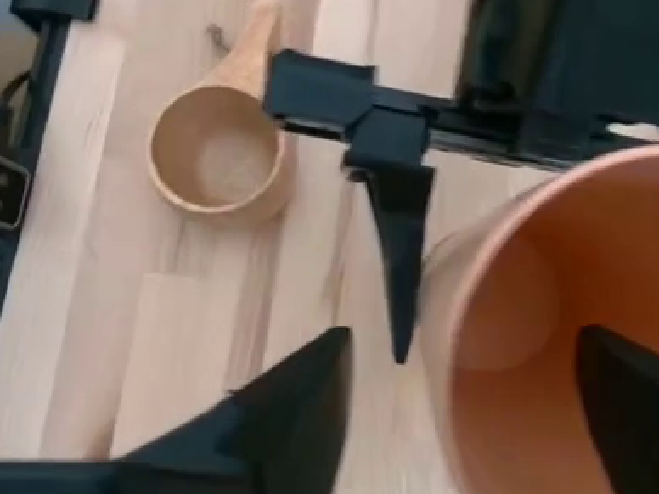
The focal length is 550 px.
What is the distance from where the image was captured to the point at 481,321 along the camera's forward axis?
0.600 feet

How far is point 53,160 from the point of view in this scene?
43.4cm

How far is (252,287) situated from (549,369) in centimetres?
26.9

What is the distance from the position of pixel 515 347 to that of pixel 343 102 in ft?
0.325

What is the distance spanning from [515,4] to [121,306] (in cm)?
34.3

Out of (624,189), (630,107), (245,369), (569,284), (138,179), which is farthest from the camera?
(138,179)

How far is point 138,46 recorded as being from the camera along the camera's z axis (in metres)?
0.445

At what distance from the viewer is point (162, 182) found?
1.180ft

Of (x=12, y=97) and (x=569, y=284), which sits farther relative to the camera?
(x=12, y=97)

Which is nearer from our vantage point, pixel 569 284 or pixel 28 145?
pixel 569 284

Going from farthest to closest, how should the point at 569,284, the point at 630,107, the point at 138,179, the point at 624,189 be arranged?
the point at 138,179, the point at 569,284, the point at 630,107, the point at 624,189

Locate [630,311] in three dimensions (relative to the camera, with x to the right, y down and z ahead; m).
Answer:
(0.082, 0.018, 0.138)

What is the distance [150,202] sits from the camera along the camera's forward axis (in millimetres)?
423

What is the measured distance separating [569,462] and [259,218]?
11.56 inches

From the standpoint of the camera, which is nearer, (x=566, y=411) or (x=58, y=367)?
(x=566, y=411)

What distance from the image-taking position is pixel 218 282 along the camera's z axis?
409 millimetres

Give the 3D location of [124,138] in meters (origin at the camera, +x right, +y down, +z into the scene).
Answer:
(-0.149, -0.080, 0.433)

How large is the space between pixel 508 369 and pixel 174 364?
28.1cm

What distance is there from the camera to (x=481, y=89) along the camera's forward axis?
0.562 ft

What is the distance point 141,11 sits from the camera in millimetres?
450

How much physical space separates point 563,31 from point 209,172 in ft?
1.084

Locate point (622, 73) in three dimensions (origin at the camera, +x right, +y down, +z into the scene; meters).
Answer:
(0.070, -0.042, 0.123)

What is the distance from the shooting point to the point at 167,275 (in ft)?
1.354
